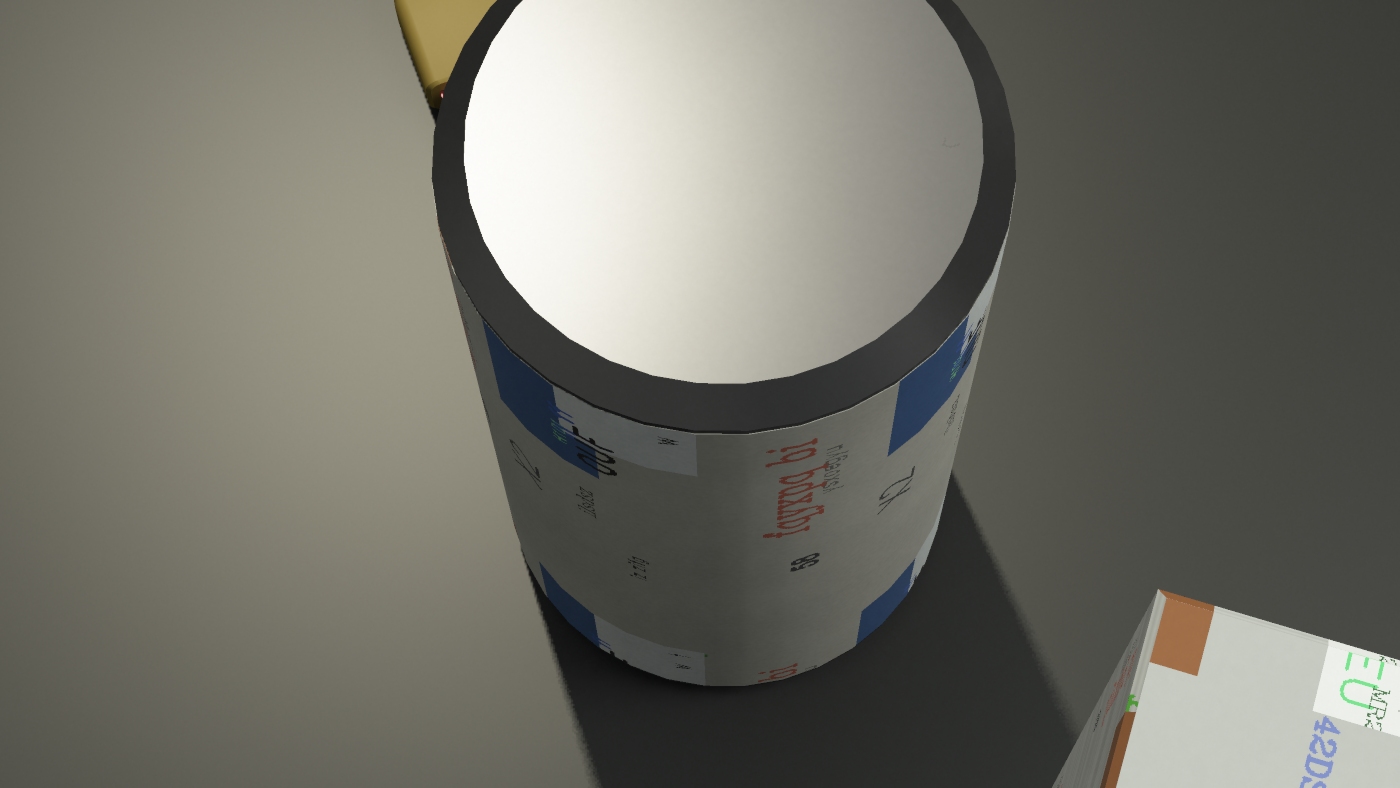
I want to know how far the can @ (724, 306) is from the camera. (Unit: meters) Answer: Approx. 0.292 meters.
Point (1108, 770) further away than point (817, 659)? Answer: Nope.
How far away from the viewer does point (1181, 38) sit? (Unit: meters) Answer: Approx. 0.439 meters.
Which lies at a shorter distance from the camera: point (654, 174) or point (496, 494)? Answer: Point (654, 174).
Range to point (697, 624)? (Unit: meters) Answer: Approx. 0.365 meters.
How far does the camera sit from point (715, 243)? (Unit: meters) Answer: Approx. 0.294 meters.
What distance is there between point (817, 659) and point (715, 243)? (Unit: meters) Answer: Approx. 0.114 meters.
